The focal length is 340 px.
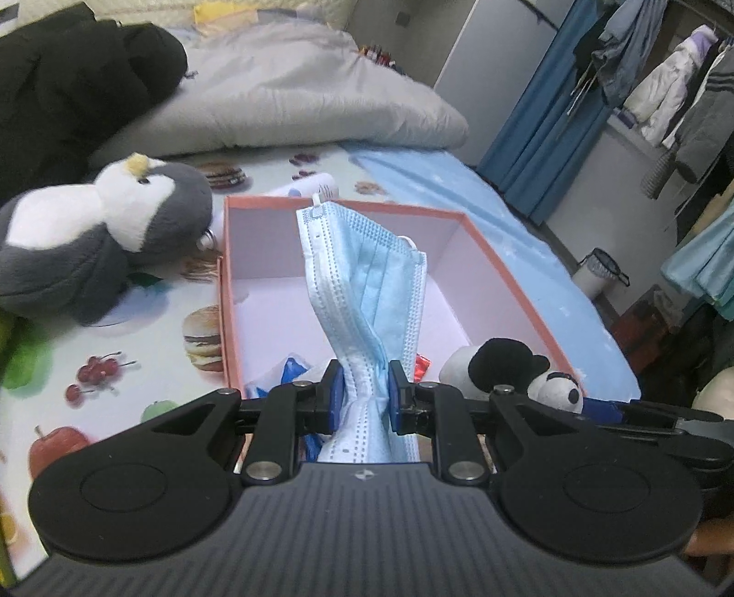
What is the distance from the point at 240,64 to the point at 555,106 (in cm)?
195.9

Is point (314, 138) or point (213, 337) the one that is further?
point (314, 138)

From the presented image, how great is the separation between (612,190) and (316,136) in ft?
6.51

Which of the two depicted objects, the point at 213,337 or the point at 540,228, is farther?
the point at 540,228

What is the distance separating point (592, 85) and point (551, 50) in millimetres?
615

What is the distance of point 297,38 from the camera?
37.33 inches

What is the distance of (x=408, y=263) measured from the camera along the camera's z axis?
194mm

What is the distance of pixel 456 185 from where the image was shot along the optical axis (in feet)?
2.60

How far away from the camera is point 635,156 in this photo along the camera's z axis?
1487mm

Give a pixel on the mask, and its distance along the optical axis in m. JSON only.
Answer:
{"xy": [368, 285], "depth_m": 0.174}

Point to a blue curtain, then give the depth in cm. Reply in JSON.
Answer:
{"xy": [546, 124], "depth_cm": 181.6}

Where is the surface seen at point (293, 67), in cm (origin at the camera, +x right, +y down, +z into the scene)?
(-17.4, -53.0, 68.8)

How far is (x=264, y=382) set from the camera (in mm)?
320

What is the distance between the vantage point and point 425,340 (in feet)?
1.42

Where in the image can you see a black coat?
(69, 79)

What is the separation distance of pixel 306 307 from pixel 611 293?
2.15 metres

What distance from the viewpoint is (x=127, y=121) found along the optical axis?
1.167 ft

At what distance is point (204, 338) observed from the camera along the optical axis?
1.105 feet

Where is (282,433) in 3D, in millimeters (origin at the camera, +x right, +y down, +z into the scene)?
(-20, 34, 74)

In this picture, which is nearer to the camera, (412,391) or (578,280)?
(412,391)

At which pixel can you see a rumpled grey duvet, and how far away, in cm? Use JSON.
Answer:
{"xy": [299, 96], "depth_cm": 55.7}
